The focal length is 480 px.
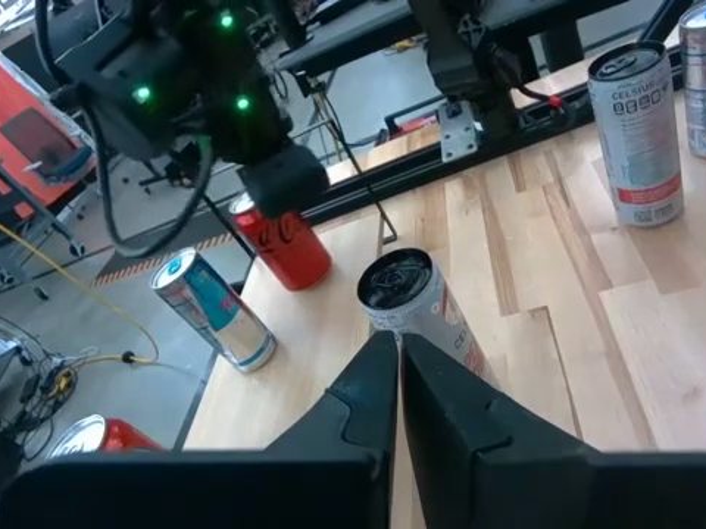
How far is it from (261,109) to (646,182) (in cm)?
33.4

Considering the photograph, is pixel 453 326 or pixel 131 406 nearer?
pixel 453 326

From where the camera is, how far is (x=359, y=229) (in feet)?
1.988

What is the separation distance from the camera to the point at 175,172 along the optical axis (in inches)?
15.01

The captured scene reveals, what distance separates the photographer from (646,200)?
0.422m

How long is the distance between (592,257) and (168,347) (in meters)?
2.366

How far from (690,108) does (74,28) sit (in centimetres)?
52.9

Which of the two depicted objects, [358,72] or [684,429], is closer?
[684,429]

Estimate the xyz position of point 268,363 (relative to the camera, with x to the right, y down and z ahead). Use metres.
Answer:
(-0.088, 0.103, 0.492)

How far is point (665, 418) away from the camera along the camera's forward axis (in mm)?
317

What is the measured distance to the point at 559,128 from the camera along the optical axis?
2.016ft

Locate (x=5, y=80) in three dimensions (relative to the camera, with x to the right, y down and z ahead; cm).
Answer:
(-331.7, -175.9, 451.1)

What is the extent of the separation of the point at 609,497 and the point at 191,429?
49.5 cm

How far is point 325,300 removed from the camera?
526 mm

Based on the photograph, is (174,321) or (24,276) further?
(24,276)

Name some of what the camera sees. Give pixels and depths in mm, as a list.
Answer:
- blue-silver can [219, 310]: 450 mm

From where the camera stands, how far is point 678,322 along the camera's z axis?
1.185ft

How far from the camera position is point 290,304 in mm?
551
